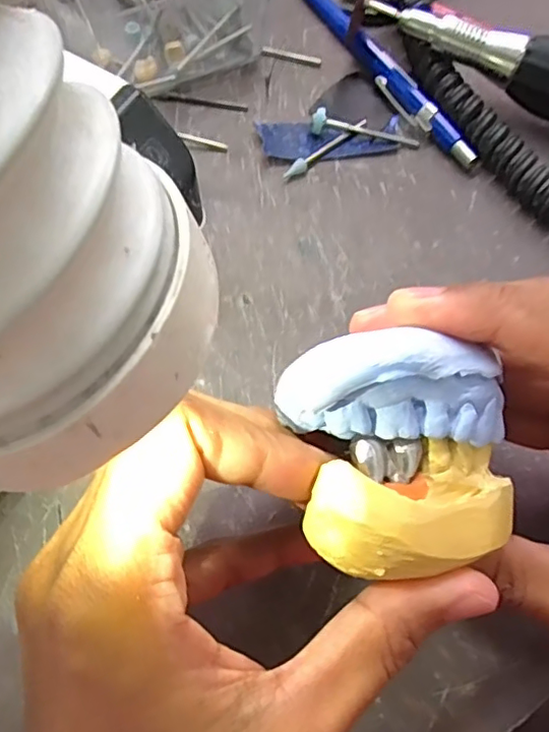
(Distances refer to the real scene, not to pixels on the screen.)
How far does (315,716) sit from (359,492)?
50 mm

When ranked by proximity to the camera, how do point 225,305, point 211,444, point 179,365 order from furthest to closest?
point 225,305
point 211,444
point 179,365

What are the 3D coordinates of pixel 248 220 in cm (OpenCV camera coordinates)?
(-1.1, -5.8, 25.5)

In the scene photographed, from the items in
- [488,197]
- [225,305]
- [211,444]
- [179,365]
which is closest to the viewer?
[179,365]

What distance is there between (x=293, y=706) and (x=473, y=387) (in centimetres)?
8.1

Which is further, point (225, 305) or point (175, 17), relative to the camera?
point (175, 17)

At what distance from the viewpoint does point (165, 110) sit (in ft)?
0.914

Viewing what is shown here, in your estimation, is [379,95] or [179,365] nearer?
[179,365]

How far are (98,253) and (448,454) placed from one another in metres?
0.093

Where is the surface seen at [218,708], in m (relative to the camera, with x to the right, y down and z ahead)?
(-0.011, 0.070, 0.112)

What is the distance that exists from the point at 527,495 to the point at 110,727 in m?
0.164

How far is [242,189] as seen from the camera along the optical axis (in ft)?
0.858

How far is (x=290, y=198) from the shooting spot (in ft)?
0.862

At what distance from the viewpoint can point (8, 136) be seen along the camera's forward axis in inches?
2.61

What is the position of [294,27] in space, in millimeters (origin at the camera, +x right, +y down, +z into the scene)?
(8, -154, 304)

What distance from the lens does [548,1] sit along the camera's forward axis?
0.326 m

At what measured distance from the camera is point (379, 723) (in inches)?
6.82

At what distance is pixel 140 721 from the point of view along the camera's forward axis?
102mm

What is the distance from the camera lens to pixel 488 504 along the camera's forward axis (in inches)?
5.30

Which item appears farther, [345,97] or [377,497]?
[345,97]

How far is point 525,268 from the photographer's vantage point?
25.3 centimetres

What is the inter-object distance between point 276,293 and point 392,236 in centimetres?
5.6
